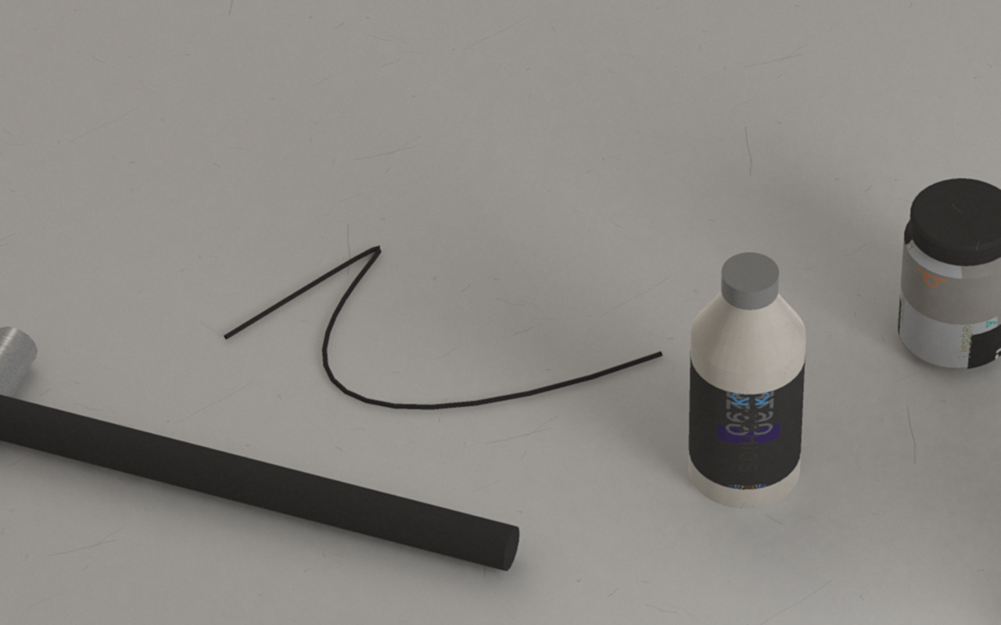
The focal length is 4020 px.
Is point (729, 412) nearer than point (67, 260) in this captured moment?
Yes

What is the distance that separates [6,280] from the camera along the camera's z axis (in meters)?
2.308

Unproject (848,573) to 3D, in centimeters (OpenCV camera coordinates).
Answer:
(18.5, 13.9, 213.2)

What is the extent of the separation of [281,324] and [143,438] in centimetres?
13.5

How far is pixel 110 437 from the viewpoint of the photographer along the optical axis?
218.1 centimetres

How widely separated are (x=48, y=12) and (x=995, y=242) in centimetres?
64.3

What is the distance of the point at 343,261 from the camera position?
2314mm

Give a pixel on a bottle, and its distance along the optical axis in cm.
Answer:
[746, 388], 210.4 cm

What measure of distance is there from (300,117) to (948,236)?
0.434 metres

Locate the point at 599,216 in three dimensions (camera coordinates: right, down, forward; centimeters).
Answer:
(5.8, -5.6, 233.7)

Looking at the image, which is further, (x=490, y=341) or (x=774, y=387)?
(x=490, y=341)

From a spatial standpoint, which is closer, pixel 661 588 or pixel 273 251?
pixel 661 588

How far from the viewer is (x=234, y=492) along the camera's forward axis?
85.16 inches

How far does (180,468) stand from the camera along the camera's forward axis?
216.9cm

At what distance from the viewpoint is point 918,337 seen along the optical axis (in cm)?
222.8

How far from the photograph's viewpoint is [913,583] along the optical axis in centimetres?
212.6

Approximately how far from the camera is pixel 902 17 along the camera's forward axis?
2460mm

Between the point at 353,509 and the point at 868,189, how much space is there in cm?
40.0
